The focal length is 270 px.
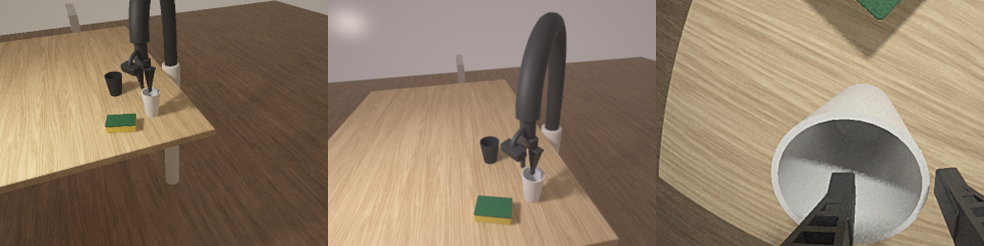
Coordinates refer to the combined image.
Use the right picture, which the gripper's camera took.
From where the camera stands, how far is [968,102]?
0.178m

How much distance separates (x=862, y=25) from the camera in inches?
6.94

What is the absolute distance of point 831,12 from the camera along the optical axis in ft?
0.583

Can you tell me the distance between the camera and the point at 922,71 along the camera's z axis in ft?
0.584

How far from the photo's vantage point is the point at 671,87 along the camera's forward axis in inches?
9.00

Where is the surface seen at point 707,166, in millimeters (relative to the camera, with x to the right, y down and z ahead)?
(-108, 43, 248)

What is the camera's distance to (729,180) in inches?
9.74

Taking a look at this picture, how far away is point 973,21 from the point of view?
6.22 inches

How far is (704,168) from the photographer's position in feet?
0.819

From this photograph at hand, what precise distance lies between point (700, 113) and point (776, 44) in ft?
0.318

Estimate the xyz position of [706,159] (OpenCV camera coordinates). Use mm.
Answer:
(-108, 37, 245)
